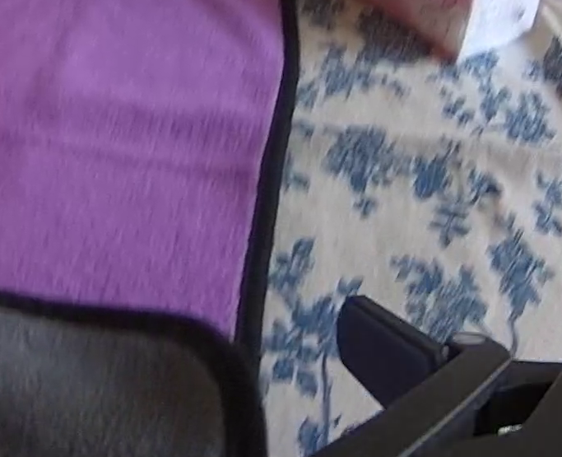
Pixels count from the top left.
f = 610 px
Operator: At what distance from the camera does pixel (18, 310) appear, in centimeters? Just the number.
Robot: 18.4
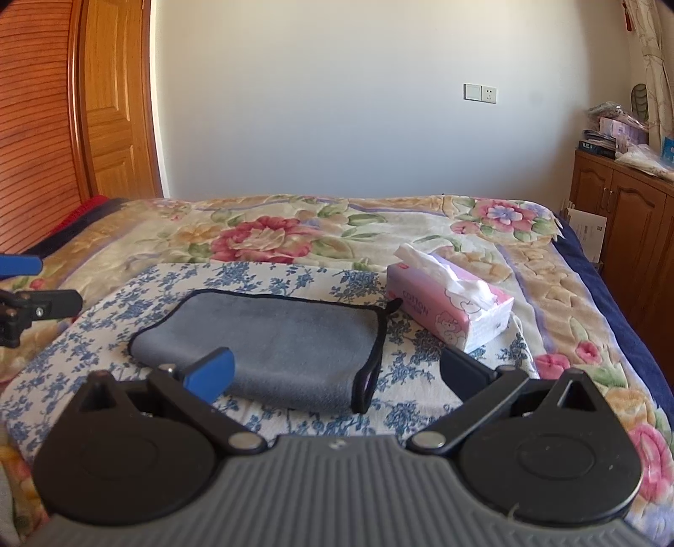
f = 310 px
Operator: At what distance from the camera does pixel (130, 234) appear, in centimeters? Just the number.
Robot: 74.4
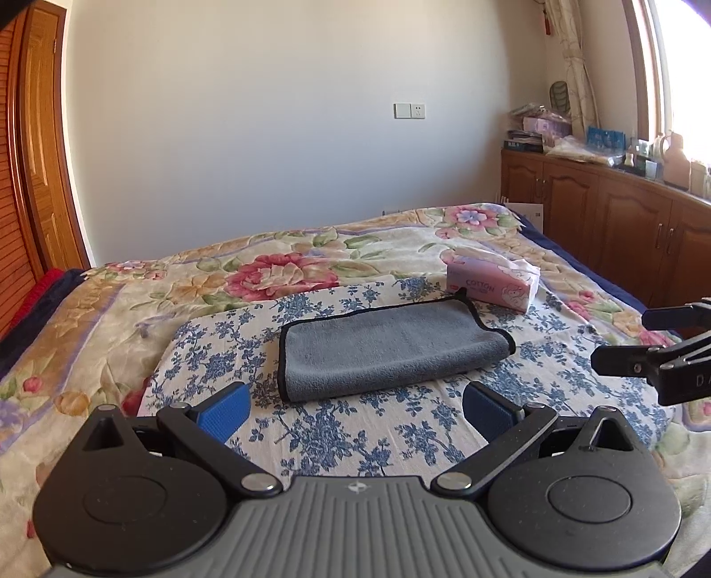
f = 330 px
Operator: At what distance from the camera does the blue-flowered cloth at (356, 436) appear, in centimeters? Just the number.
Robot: 32.0
